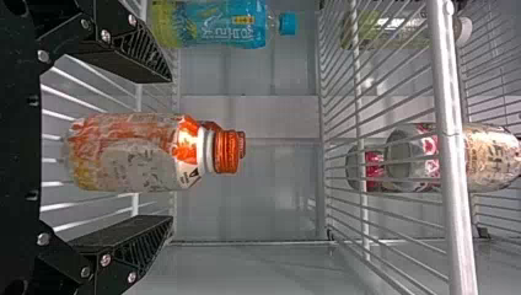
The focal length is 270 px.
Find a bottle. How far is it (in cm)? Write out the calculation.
Pixel: (134, 153)
Endpoints: (154, 113), (154, 191)
Size in the image = 191 - 113 = 78 px
Actual size ≈ 6.3 cm
Distance from the camera = focal length × actual size / size in the image = 270 × 6.3 / 78 = 21.8 cm
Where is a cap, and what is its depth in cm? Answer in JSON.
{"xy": [288, 17], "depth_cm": 38.3}
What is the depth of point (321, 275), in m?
0.32
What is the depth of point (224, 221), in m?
0.50
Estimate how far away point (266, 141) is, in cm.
51.9
